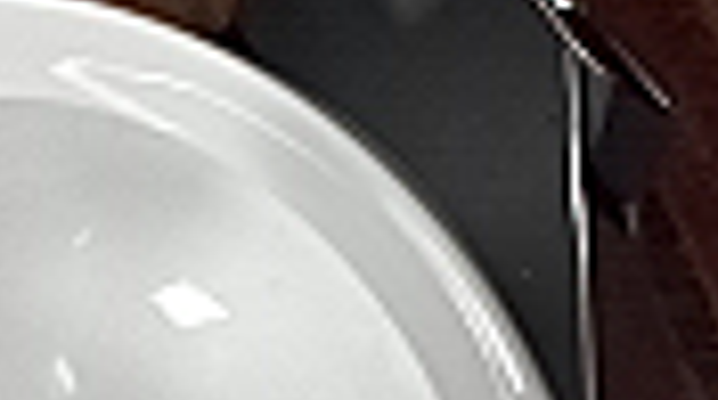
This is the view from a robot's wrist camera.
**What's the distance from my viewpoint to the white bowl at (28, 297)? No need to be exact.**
18 centimetres from the camera.

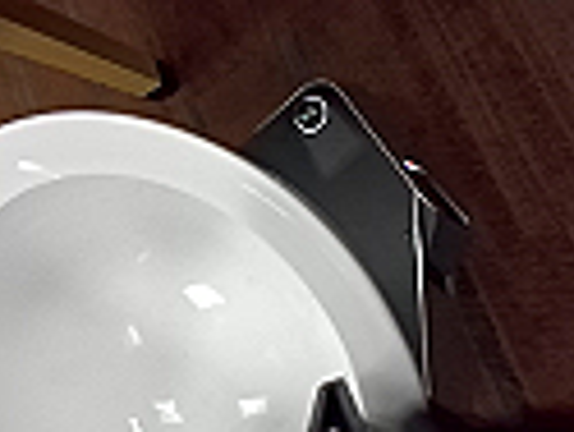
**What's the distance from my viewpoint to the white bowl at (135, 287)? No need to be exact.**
18 centimetres from the camera.

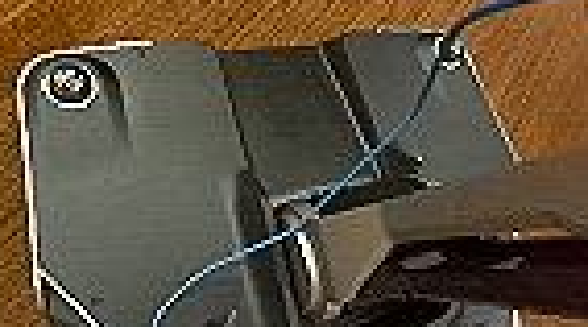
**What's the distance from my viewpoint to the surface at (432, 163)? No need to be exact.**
53 centimetres from the camera.

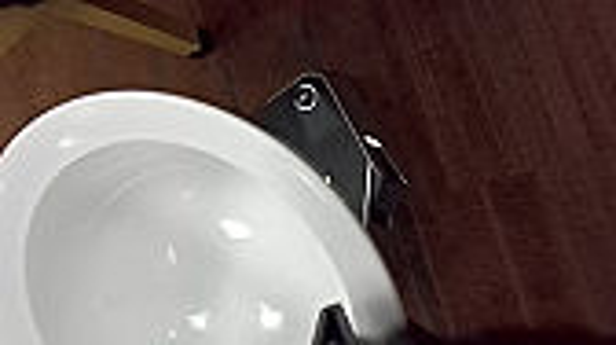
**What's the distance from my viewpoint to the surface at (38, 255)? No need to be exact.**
17 centimetres from the camera.

